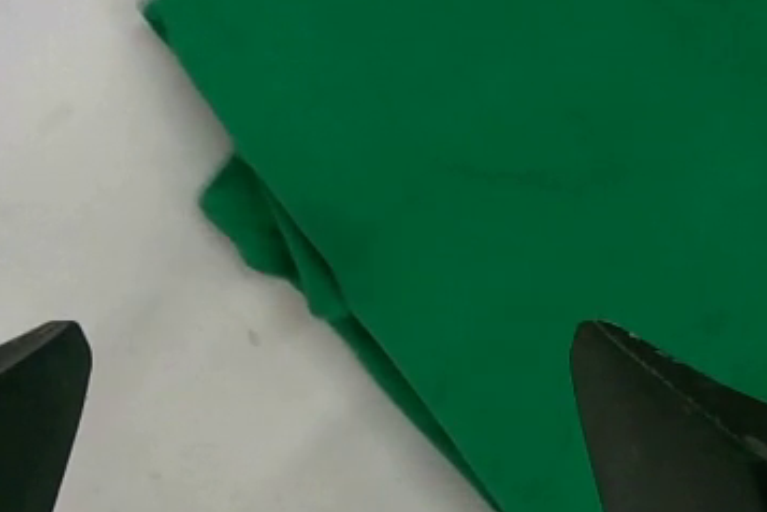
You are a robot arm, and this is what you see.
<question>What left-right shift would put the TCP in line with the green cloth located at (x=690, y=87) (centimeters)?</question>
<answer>right by 10.3 cm</answer>
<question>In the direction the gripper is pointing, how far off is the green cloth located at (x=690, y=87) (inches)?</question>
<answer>4.2 in</answer>
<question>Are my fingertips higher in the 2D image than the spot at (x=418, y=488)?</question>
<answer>yes</answer>
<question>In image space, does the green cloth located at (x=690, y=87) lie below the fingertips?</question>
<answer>no</answer>
